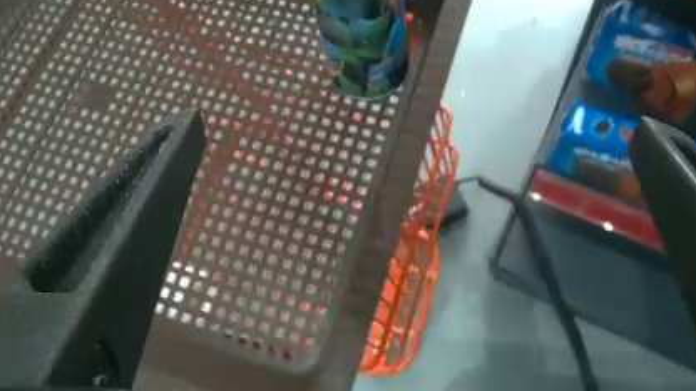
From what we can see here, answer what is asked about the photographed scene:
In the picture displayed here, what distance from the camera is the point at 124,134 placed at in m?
0.43

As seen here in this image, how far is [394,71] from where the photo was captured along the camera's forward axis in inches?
15.07

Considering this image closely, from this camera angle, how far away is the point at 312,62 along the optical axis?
0.43m

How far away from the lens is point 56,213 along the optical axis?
0.42 meters
